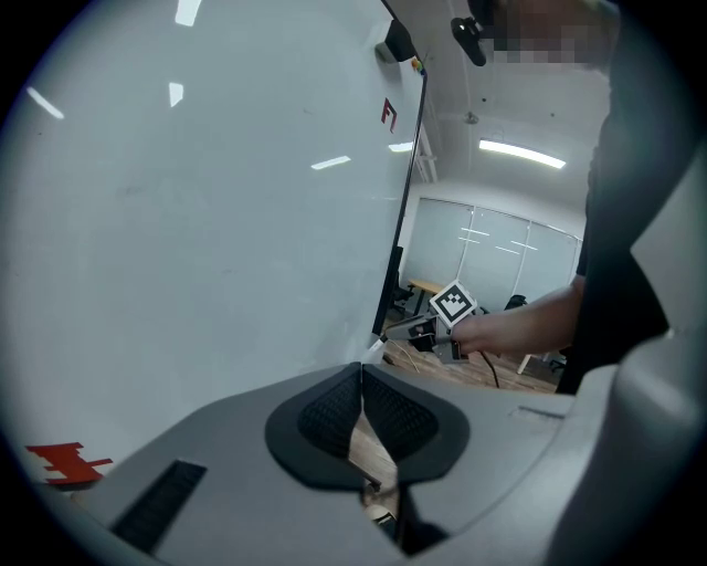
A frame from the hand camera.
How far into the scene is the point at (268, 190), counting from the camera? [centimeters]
13.9
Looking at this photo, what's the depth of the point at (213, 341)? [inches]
5.2
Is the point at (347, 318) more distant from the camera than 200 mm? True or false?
true
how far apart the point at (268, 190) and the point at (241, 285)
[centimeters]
9.7
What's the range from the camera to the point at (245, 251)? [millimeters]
141
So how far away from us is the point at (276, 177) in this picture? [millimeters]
140
